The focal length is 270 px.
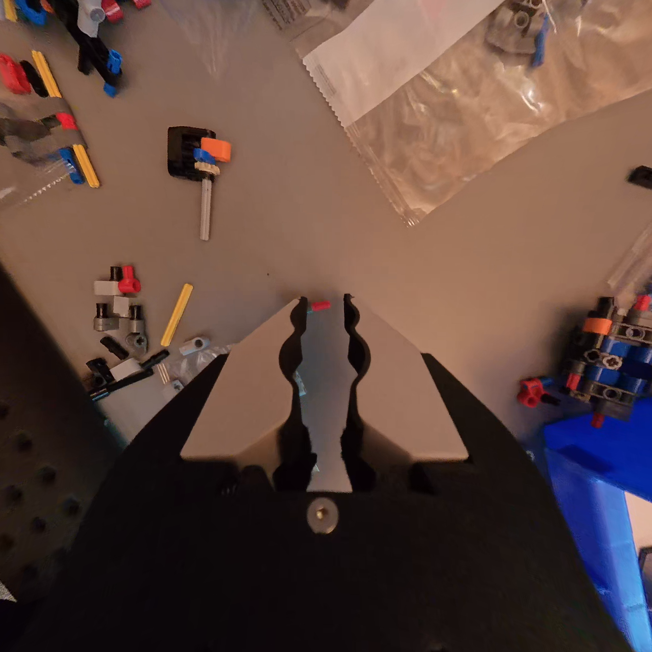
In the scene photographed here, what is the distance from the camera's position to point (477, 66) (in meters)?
0.149

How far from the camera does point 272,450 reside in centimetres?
6.9

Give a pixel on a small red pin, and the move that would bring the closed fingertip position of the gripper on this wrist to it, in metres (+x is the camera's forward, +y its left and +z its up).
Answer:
[319,306], offset (0.006, 0.004, -0.003)

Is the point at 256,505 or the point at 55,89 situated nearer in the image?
the point at 256,505

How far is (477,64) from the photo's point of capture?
149 millimetres

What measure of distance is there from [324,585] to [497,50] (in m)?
0.236

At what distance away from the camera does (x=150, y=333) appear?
0.164m

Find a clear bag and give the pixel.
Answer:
(458, 105)

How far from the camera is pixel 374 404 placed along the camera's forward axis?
7.6 centimetres

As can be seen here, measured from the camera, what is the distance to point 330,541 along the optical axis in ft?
0.152

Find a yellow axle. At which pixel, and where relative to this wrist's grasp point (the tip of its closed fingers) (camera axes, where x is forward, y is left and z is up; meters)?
(176, 314), offset (0.006, 0.088, -0.008)

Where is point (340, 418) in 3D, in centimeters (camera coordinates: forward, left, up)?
(17.1, -0.9, -5.8)

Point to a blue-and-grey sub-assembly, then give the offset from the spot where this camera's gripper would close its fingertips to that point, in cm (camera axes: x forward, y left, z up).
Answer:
(617, 360), offset (-1.2, -14.9, -3.2)

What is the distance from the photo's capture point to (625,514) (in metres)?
0.122

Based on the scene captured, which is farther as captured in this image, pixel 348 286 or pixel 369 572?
pixel 348 286

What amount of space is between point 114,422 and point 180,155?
0.529 feet

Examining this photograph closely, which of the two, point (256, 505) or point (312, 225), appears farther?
point (312, 225)

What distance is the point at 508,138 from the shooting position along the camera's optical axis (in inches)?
6.08

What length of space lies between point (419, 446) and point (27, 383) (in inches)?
7.93

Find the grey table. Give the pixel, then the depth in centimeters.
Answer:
(282, 230), 15.9 centimeters

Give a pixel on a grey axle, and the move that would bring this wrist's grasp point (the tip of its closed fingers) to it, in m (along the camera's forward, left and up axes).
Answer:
[206, 211], offset (0.000, 0.067, 0.049)

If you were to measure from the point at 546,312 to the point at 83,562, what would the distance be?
0.711 feet

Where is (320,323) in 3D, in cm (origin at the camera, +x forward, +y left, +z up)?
(16.5, 0.3, 0.2)
